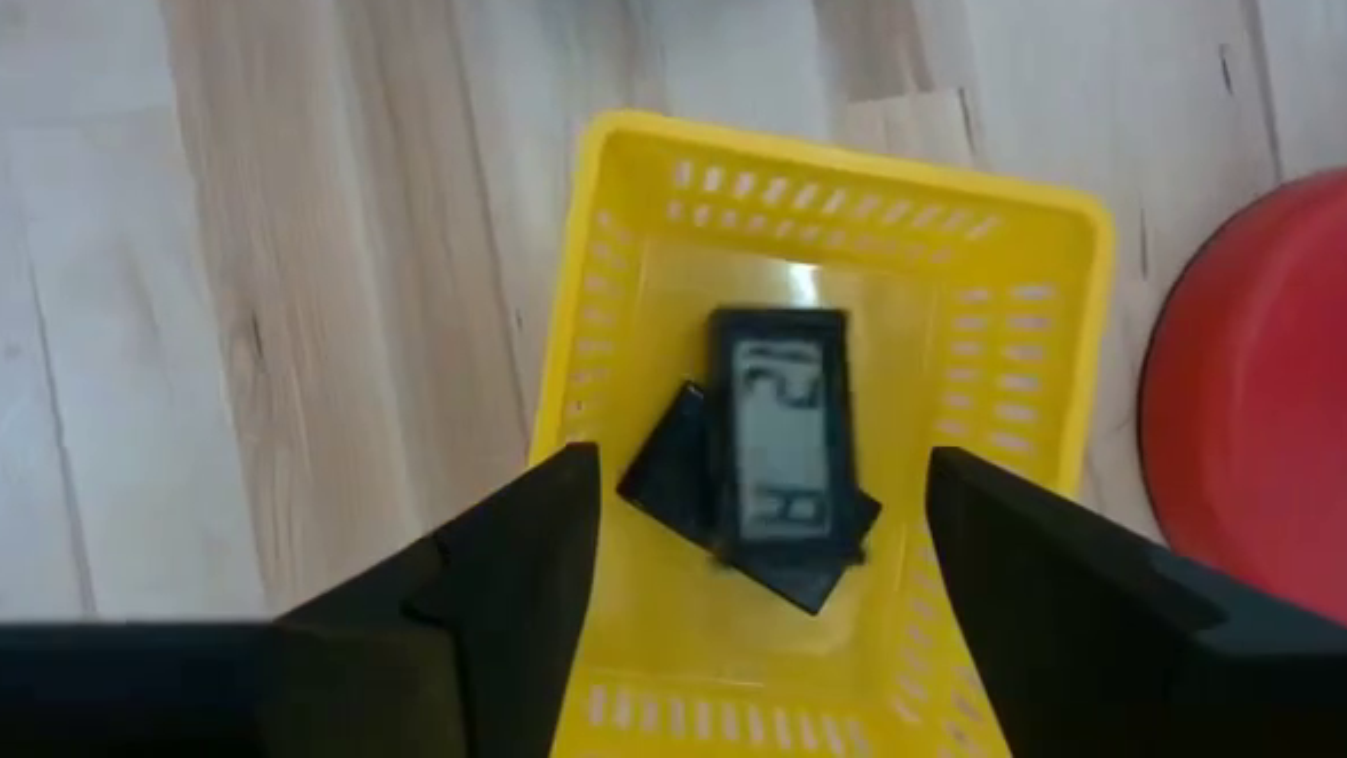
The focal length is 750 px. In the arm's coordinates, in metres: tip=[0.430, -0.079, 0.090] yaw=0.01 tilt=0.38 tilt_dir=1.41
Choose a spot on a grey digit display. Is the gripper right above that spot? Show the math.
Grey digit display: pixel (782, 475)
Where the gripper would land: (718, 434)
Offset right in the image ≈ 0.015 m
Offset up in the image ≈ -0.009 m
Image right, in the arm's axes = (cos(yaw), sin(yaw)) = (cos(0.01), sin(0.01)) = (1.000, 0.010)
Image up, in the arm's axes = (-sin(yaw), cos(yaw)) = (-0.010, 1.000)
Move = offset right × image right + offset up × image up = 0.015 × (1.000, 0.010) + (-0.009) × (-0.010, 1.000) = (0.015, -0.009) m
Goal = tip + move = (0.430, -0.079) + (0.015, -0.009) = (0.445, -0.088) m
Distance to move = √(0.015² + (-0.009)²) = 0.017 m
Lined up (within 0.02 m)? 0.017 < 0.02, so yes
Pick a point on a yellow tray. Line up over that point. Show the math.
Yellow tray: pixel (727, 216)
Where the gripper would land: (718, 434)
Offset right in the image ≈ 0.003 m
Offset up in the image ≈ 0.053 m
Image right, in the arm's axes = (cos(yaw), sin(yaw)) = (cos(0.01), sin(0.01)) = (1.000, 0.010)
Image up, in the arm's axes = (-sin(yaw), cos(yaw)) = (-0.010, 1.000)
Move = offset right × image right + offset up × image up = 0.003 × (1.000, 0.010) + 0.053 × (-0.010, 1.000) = (0.002, 0.053) m
Goal = tip + move = (0.430, -0.079) + (0.002, 0.053) = (0.432, -0.026) m
Distance to move = √(0.002² + 0.053²) = 0.053 m
Lined up already (within 0.02 m)? 0.053 ≥ 0.02, so no
